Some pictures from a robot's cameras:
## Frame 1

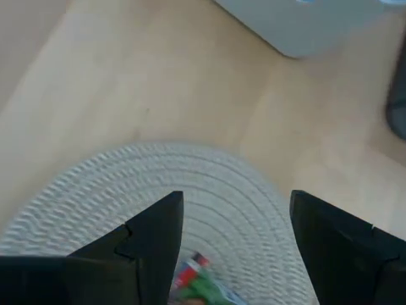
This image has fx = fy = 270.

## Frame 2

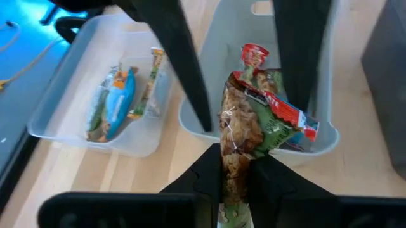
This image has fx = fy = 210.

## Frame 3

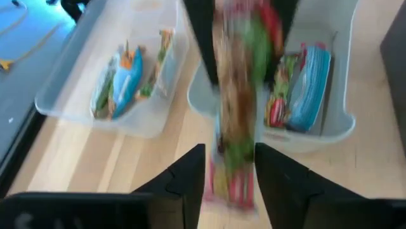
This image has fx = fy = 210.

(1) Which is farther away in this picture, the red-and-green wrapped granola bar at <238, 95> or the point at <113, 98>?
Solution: the point at <113, 98>
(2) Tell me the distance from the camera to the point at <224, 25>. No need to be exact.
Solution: 0.08 metres
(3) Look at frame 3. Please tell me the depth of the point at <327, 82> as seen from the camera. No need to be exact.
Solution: 0.23 metres
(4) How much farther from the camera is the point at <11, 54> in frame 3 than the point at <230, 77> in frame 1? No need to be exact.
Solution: 1.80 metres
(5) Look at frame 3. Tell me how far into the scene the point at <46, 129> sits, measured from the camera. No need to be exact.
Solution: 0.32 metres
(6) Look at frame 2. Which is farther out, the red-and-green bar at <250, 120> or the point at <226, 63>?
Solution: the point at <226, 63>
